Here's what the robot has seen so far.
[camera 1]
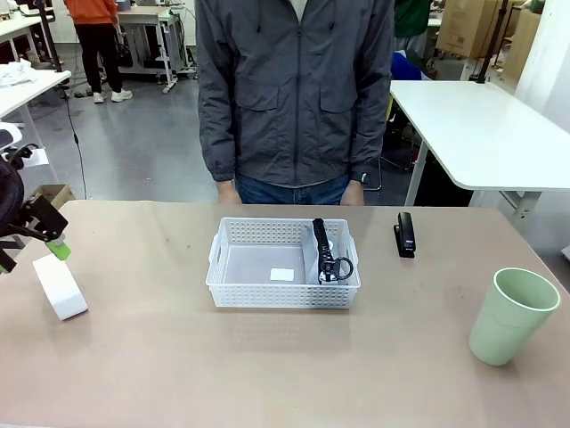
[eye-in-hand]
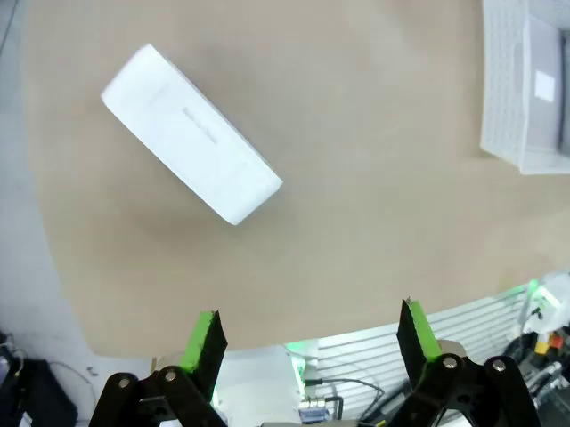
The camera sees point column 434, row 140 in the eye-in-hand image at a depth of 12.2in.
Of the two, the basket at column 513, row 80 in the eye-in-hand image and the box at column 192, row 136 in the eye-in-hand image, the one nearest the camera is the box.
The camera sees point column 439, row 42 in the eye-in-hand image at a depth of 10.6in.
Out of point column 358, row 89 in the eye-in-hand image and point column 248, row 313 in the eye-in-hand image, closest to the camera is point column 358, row 89 in the eye-in-hand image.
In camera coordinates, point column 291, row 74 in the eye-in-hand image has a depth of 10.2in.
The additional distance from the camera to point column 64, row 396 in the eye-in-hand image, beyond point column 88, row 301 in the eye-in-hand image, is 36.2in.
